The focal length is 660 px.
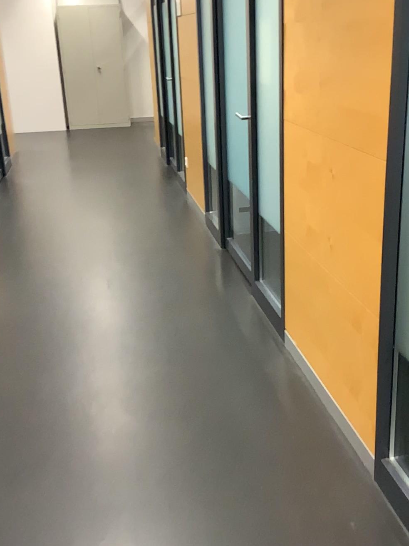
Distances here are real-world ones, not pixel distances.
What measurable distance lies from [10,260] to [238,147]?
176 cm

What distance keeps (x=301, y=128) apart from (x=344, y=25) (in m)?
0.47

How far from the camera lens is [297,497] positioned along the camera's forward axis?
2180 millimetres

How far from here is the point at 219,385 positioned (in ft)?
9.48

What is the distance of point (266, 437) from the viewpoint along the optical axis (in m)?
2.50

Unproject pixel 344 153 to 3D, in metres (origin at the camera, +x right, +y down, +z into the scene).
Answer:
(0.47, -0.40, 2.19)

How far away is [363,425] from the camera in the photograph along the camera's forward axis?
2256 millimetres

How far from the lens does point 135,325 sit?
3500mm

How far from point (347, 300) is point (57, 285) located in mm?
2288

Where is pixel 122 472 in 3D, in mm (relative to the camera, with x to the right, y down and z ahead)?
(-284, 693, 2343)

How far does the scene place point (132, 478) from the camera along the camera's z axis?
2306 millimetres

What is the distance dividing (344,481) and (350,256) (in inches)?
29.8

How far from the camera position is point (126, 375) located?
9.84 feet

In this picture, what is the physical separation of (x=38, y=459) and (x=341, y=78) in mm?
1707

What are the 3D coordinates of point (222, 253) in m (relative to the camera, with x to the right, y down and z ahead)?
(0.12, -0.13, 4.48)

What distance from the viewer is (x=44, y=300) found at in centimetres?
386

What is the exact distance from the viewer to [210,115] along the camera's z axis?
15.7ft
